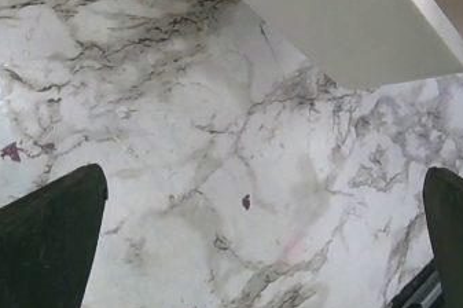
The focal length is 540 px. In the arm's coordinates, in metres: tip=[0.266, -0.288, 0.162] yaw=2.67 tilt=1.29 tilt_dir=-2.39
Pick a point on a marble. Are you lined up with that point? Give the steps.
Marble: at (33, 35)
Spot straight below the gripper: (19, 207)
Gap right in the picture: about -0.005 m (measured parallel to the ground, though from here the point appears right of the landing spot)
Gap up in the picture: about 0.080 m
Picture right, in the arm's axes = (cos(yaw), sin(yaw)) = (cos(2.67), sin(2.67)) = (-0.891, 0.454)
Picture up, in the arm's axes = (-sin(yaw), cos(yaw)) = (-0.454, -0.891)
Move = gap right * picture right + gap up * picture up = -0.005 * (-0.891, 0.454) + 0.080 * (-0.454, -0.891) = (-0.032, -0.074) m
Target = tip + move = (0.266, -0.288) + (-0.032, -0.074) = (0.234, -0.362) m
Distance to move = sqrt((-0.032)^2 + (-0.074)^2) = 0.081 m
Lined up (within 0.02 m)? 0.081 >= 0.02, so no
